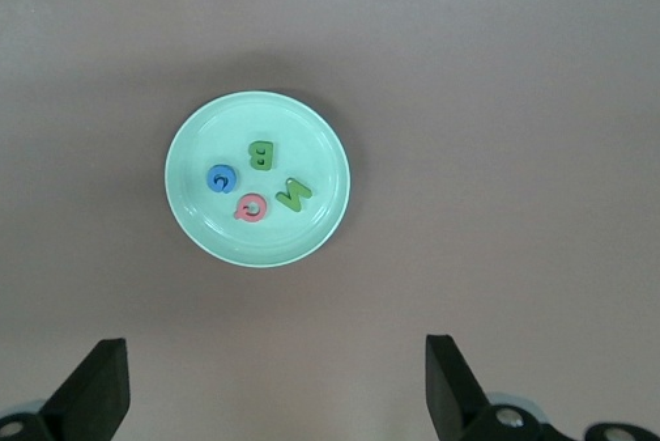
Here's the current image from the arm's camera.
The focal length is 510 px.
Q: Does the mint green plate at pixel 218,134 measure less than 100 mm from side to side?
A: no
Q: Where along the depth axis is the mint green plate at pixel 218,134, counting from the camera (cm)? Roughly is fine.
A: About 55 cm.
